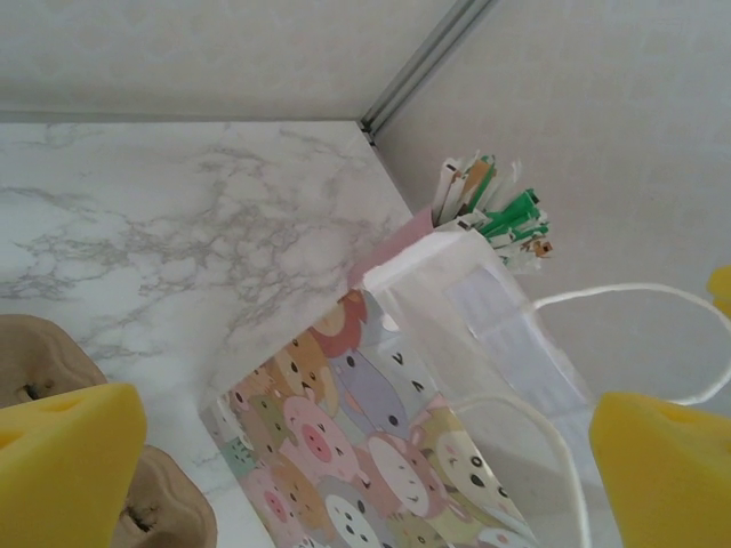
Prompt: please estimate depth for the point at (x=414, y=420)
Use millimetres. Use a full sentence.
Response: The scene depth at the point at (x=414, y=420) is 216 millimetres.

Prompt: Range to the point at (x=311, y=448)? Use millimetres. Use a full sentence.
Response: In this image, the depth of the point at (x=311, y=448) is roughly 282 millimetres.

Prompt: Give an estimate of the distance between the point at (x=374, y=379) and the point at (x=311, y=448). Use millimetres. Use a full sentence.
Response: Between the point at (x=374, y=379) and the point at (x=311, y=448), the distance is 92 millimetres.

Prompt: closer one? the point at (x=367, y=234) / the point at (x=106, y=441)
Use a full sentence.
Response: From the camera's viewpoint, the closer of the point at (x=367, y=234) and the point at (x=106, y=441) is the point at (x=106, y=441).

